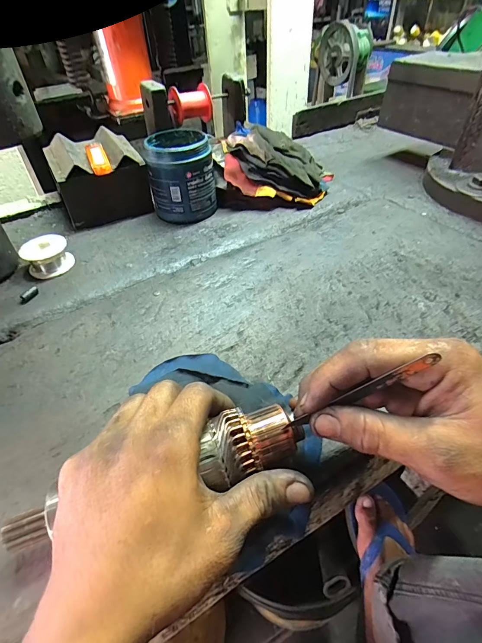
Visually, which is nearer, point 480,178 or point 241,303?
point 241,303

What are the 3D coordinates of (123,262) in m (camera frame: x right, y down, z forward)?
(-0.150, -0.076, 0.440)

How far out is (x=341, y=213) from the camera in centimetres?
52.0

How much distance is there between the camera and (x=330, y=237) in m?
0.473

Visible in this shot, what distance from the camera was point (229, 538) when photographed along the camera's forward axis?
0.176 metres

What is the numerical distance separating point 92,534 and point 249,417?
106 millimetres

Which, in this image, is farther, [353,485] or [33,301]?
[33,301]

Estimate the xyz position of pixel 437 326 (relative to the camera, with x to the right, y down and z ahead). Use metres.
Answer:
(0.195, 0.005, 0.343)

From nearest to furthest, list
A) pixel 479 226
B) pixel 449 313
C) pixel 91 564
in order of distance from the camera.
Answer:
pixel 91 564 < pixel 449 313 < pixel 479 226

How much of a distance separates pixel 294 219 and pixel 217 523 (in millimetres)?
422

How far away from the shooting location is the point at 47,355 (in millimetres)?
343

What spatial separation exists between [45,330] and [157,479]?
26.4 cm

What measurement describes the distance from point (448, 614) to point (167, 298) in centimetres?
44.3

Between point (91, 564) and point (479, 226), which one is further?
point (479, 226)

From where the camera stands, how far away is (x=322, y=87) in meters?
1.017

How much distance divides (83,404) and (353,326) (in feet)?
0.883

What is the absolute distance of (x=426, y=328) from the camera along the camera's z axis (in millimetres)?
343

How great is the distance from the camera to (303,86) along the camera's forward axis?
0.815 metres

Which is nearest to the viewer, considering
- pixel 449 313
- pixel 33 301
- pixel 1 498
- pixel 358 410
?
pixel 358 410

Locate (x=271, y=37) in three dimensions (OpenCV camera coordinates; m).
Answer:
(0.063, -0.596, 0.726)

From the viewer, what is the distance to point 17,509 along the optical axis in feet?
0.813

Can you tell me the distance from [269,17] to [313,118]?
21.4 cm

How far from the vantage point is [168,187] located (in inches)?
18.49
